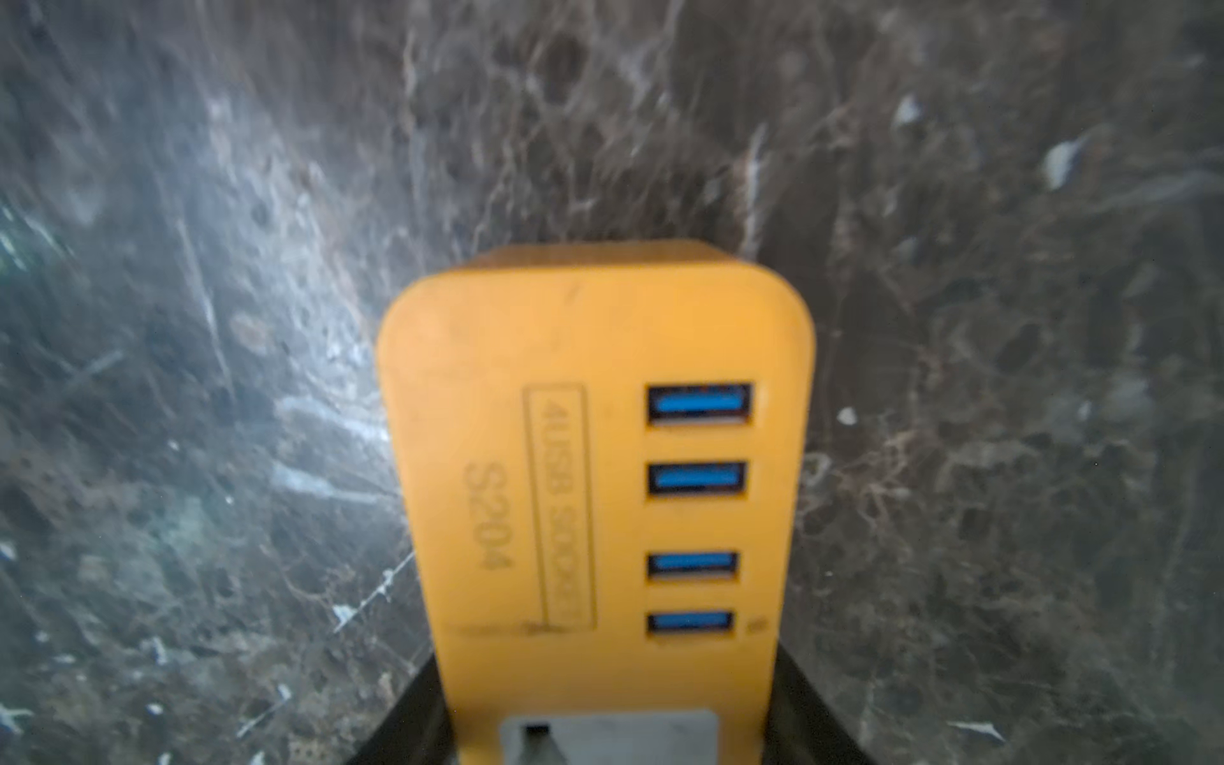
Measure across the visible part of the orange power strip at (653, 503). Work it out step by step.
Actual span ≈ 4.8 cm
Edges: (405, 503), (795, 503)
Span in pixels = 795 - 405 = 390 px
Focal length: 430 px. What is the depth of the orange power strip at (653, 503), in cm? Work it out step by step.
Depth = focal length × actual span / span in pixels = 430 × 4.8 / 390 = 5.3 cm
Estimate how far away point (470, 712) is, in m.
0.064
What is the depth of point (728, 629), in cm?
6.0
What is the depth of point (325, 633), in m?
0.108
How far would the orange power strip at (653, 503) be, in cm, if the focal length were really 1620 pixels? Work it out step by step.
Depth = focal length × actual span / span in pixels = 1620 × 4.8 / 390 = 19.9 cm
